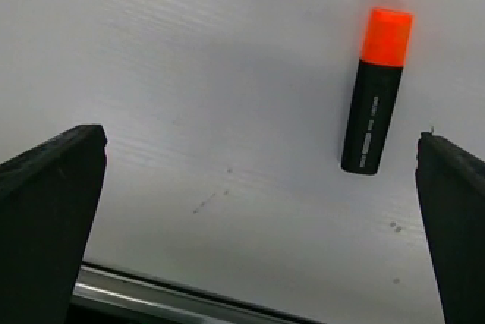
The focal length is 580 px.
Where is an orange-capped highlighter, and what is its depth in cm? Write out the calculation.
Location: (389, 25)
Edges: (358, 173), (392, 11)
Size in pixels = sqrt((392 - 358)^2 + (173 - 11)^2) = 166 px
Physical size: about 10.4 cm
Depth = focal length * physical size / size in pixels = 580 * 10.4 / 166 = 36.3 cm
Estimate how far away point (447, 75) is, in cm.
36.6
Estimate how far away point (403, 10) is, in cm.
35.7
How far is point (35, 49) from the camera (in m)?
0.360
